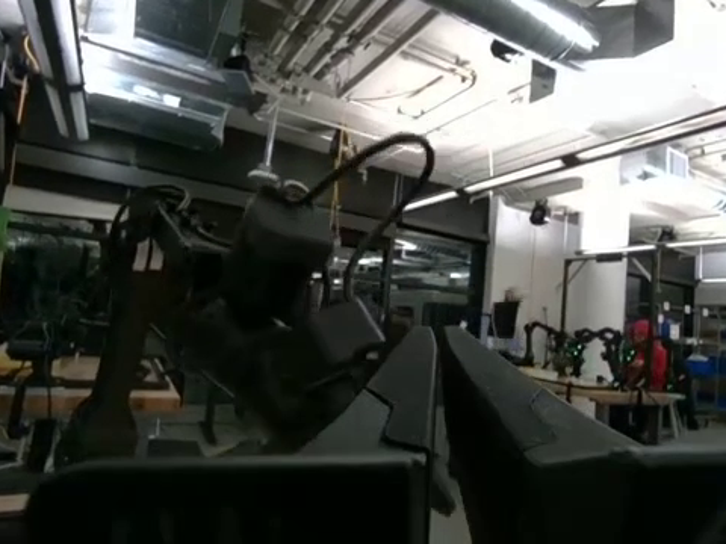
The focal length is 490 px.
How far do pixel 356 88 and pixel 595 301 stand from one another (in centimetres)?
299.5

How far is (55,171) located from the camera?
14.109 ft

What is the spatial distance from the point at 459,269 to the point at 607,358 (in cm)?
220.5

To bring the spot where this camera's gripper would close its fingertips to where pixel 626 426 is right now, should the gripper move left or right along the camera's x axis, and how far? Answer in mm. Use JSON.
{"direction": "right", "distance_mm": 1774}

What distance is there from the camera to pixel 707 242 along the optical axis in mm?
4959

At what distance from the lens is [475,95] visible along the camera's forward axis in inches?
150.68

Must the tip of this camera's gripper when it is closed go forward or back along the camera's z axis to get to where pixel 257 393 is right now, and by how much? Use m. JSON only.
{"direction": "forward", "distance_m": 0.199}

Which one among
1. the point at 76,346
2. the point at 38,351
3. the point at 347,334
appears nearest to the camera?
the point at 347,334

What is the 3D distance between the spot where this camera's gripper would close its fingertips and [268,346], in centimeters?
22.3

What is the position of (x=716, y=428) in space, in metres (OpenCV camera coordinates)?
(3.458, 1.535, 4.551)

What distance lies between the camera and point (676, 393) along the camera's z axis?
10.945 ft

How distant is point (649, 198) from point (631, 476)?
5.506 metres

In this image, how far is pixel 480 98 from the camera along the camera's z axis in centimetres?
383.6

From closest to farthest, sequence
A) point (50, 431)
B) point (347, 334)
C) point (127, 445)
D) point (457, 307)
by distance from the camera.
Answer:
point (347, 334) → point (127, 445) → point (50, 431) → point (457, 307)

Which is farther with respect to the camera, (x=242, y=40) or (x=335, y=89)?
(x=335, y=89)

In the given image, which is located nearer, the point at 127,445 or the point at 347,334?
the point at 347,334

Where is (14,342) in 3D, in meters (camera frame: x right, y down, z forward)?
(-1.116, 0.226, 1.657)

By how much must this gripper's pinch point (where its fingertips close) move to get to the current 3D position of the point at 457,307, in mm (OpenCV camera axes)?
(1019, 367, 5219)

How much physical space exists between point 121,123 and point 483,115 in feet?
9.967

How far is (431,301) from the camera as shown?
5316mm

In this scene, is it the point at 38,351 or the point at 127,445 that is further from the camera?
the point at 38,351

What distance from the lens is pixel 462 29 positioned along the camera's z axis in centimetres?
308.4

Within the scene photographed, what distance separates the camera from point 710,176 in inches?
172.78

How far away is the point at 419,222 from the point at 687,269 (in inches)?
119.05

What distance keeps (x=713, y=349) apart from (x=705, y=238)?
1.192 meters

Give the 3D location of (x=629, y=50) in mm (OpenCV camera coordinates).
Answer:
(1395, -1158, 2445)

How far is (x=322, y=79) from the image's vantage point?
389.9cm
